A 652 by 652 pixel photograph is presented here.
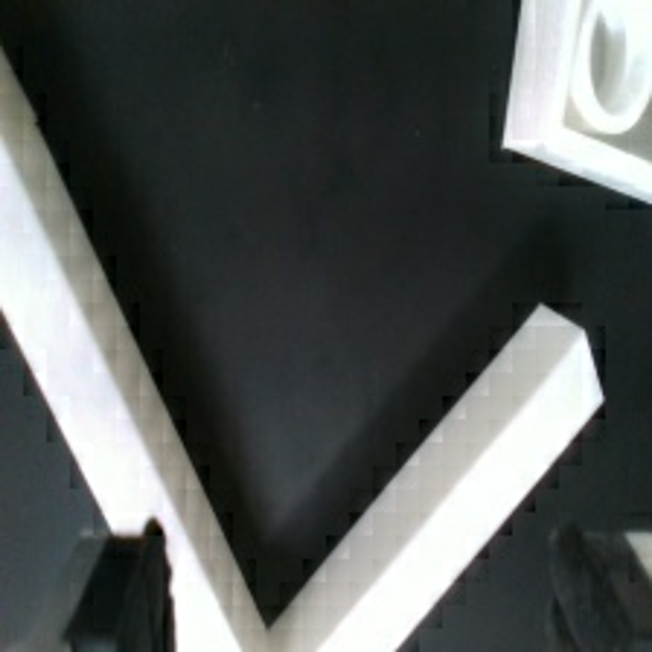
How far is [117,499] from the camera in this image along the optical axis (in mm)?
163

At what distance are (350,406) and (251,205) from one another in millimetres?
64

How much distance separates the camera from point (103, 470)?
161 mm

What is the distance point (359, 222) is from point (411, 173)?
0.025 metres

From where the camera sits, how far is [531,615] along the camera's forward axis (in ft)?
0.753

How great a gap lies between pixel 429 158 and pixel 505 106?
3.5cm

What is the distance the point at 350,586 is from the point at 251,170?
10.3cm

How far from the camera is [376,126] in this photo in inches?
7.41

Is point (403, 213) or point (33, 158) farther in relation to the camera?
point (403, 213)

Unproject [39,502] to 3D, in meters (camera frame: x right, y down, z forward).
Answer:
(-0.117, 0.041, 0.185)

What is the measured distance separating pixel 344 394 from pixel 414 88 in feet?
0.255

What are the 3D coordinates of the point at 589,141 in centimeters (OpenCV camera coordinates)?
(9.9, -3.9, 17.6)

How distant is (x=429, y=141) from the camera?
0.192 meters

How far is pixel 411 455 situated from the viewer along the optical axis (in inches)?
8.20

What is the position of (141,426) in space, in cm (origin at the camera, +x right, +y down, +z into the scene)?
(-6.7, 2.1, 16.4)

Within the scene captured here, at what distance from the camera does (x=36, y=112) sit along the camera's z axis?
16.8cm

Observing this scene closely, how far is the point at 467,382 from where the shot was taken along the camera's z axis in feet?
0.683

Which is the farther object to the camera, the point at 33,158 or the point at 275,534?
the point at 275,534

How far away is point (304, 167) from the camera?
7.31 inches

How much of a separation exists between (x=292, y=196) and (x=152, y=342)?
6.5cm
